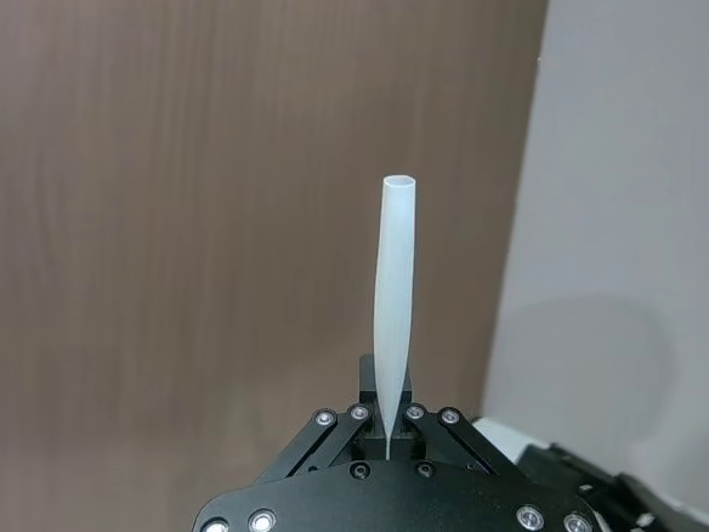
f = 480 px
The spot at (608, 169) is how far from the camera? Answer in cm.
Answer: 64.3cm
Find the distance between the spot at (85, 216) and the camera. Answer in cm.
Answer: 28.8cm
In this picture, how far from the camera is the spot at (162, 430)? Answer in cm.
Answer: 36.0cm
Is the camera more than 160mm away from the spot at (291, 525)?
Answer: no
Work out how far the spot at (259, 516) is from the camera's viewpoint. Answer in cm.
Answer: 9.9cm
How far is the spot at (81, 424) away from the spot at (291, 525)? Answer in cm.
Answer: 27.9cm
